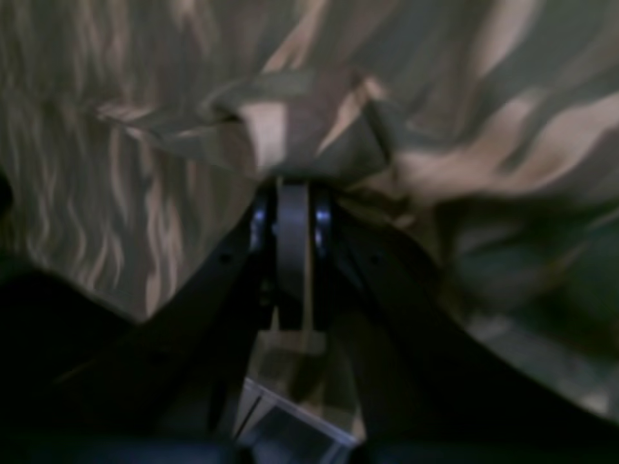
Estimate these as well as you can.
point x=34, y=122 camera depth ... 27.2 centimeters
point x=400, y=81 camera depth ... 11.4 centimeters
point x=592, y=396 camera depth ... 10.2 centimeters
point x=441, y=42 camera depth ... 11.0 centimeters
